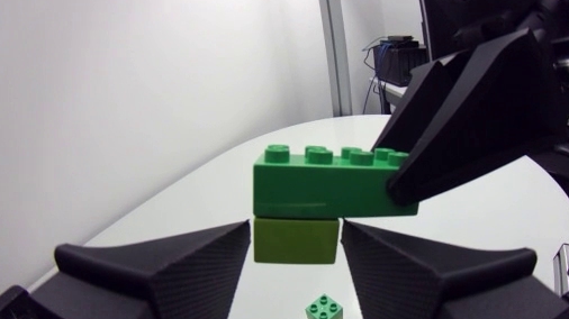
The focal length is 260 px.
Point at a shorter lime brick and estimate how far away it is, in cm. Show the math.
Pixel: (296, 240)
Endpoints: (253, 239), (336, 243)
Apparent size = sqrt((336 - 253)^2 + (243 - 239)^2) = 83 px
Physical size ≈ 3.1 cm
Distance = focal length * physical size / apparent size = 260 * 3.1 / 83 = 9.7 cm
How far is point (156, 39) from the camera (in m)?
0.55
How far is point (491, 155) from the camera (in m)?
0.07
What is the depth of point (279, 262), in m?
0.09
